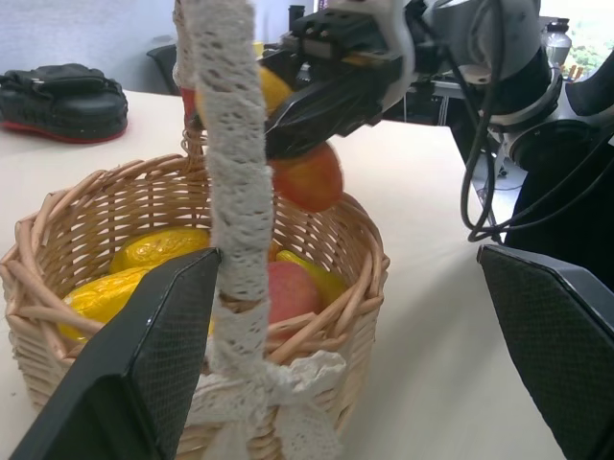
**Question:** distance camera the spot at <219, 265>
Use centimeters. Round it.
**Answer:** 10 cm

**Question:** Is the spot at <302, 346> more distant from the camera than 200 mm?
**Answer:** No

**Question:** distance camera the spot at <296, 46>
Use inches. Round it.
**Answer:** 8 in

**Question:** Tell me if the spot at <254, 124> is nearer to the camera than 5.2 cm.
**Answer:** No

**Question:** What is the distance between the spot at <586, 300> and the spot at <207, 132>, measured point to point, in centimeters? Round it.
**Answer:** 8 cm

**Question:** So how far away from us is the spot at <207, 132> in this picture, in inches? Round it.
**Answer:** 4 in

